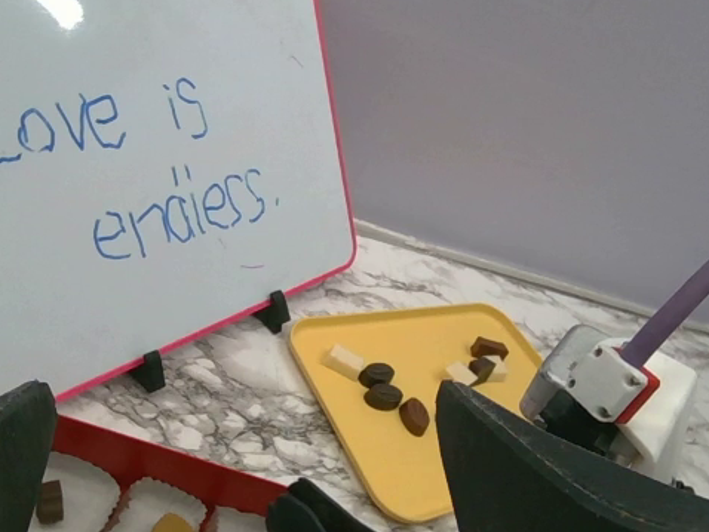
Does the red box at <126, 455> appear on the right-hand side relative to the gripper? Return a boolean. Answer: false
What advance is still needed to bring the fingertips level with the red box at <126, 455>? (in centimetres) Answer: roughly 12.2 cm
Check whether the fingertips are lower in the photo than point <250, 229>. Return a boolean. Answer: true
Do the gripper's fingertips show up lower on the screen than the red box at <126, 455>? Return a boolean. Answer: false
